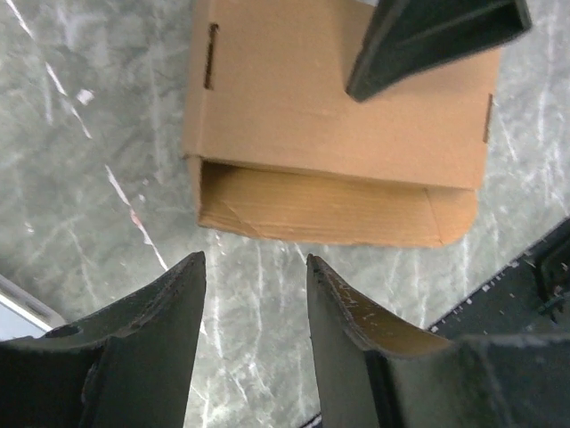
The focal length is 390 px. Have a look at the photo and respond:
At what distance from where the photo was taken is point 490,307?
1.100 feet

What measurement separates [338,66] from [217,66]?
0.209 ft

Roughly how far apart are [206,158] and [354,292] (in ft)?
0.336

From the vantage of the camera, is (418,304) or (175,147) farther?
(418,304)

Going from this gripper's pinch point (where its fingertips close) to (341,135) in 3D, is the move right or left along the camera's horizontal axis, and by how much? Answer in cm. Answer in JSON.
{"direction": "right", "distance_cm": 4.1}

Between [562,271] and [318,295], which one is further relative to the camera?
[562,271]

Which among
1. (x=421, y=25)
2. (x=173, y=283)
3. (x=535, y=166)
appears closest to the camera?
(x=173, y=283)

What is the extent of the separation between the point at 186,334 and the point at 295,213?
0.123 meters

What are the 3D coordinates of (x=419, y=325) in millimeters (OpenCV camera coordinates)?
(106, 88, 307)

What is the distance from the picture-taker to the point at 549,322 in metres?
0.364

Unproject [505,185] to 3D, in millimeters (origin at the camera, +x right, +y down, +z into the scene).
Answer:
(186, -24, 330)

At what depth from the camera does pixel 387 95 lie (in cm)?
21.2

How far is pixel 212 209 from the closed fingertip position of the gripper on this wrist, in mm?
61

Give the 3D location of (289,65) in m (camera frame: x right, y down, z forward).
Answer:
(0.002, -0.073, 0.188)

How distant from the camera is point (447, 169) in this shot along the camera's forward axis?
23.3cm

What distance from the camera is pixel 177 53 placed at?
8.52 inches

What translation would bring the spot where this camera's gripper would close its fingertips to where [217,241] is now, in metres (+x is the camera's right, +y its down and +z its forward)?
(-0.030, -0.002, 0.087)

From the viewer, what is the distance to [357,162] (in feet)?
0.682

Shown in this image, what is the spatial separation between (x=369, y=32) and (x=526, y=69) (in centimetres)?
23.0

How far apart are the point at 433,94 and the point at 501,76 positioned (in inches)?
5.41

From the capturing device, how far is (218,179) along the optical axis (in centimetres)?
21.1

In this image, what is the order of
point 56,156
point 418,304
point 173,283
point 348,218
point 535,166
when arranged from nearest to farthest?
point 173,283, point 56,156, point 348,218, point 418,304, point 535,166

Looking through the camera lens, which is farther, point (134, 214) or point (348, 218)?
point (348, 218)

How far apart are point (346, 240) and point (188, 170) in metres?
0.103

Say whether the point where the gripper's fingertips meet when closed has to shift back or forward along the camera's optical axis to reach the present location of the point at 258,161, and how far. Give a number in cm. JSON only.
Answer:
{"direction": "forward", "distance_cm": 3.7}

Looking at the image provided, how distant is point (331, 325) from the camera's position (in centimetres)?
9.3

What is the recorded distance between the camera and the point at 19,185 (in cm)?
19.2
